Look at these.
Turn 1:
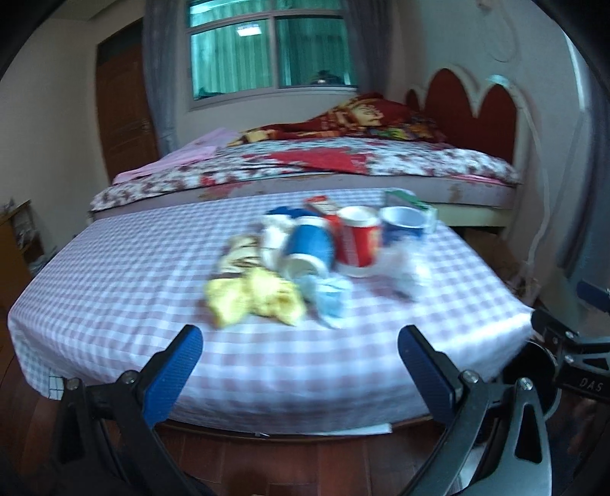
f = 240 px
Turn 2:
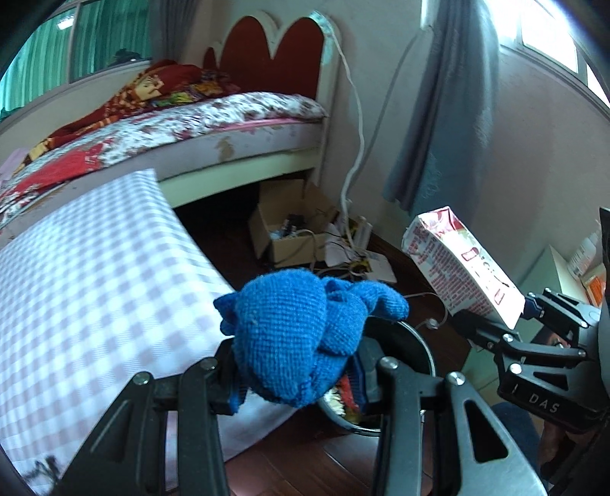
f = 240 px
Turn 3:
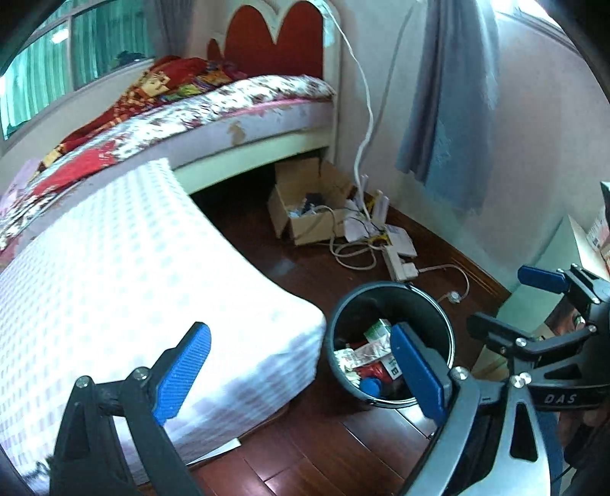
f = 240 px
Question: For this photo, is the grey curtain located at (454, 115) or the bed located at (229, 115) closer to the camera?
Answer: For the grey curtain located at (454, 115) versus the bed located at (229, 115), closer to the camera is the grey curtain.

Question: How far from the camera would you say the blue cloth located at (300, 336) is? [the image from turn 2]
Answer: The depth of the blue cloth located at (300, 336) is 69 millimetres.

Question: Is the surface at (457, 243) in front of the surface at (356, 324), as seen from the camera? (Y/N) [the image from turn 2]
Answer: N

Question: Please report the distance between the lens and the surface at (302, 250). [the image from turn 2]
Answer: The z-distance from the camera to the surface at (302, 250) is 817 millimetres.

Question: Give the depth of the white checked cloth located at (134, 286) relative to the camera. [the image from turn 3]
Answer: In camera coordinates, the white checked cloth located at (134, 286) has a depth of 188 millimetres.

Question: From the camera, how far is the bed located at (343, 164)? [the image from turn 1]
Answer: The camera is separated from the bed located at (343, 164) by 676 millimetres.

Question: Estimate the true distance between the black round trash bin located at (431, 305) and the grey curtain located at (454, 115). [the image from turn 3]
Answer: As the crow flies, the black round trash bin located at (431, 305) to the grey curtain located at (454, 115) is 443 millimetres.

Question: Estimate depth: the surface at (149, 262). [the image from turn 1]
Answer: The surface at (149, 262) lies at roughly 387 millimetres from the camera.

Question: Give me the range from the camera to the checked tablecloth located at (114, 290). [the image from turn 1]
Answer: The distance from the camera to the checked tablecloth located at (114, 290) comes out to 318 millimetres.

